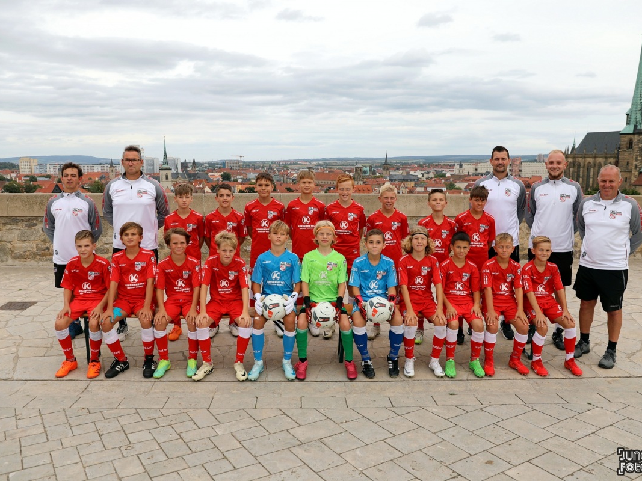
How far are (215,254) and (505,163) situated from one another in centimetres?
291

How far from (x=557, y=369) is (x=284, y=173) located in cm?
7367

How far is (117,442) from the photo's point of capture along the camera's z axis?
303cm

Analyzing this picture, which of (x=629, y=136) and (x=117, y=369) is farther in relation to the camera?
(x=629, y=136)

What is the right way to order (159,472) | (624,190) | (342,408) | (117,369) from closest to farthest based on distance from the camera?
(159,472), (342,408), (117,369), (624,190)

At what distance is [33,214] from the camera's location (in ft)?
26.0

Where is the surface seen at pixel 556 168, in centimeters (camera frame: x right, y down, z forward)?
(220, -67, 453)

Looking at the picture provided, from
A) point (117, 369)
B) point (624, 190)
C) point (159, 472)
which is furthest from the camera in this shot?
point (624, 190)

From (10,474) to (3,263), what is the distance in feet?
21.3

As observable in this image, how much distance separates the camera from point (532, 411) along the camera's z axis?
338 centimetres

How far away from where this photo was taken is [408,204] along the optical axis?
8.27 meters

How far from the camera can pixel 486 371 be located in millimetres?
4049

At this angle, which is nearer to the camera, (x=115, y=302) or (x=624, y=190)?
(x=115, y=302)

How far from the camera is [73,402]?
3.59 meters

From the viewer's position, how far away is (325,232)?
417 cm

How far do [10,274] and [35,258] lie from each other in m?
0.63

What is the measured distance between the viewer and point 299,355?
4.12 meters

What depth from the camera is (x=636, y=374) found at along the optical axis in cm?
400

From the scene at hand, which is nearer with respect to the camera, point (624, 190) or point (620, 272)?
point (620, 272)

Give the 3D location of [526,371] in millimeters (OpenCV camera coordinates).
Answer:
(1703, 1083, 4028)

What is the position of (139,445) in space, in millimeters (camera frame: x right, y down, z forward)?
(-1091, 1232, 2992)

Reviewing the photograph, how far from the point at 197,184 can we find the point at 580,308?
76.8 m

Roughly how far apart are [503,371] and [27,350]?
4.27 meters
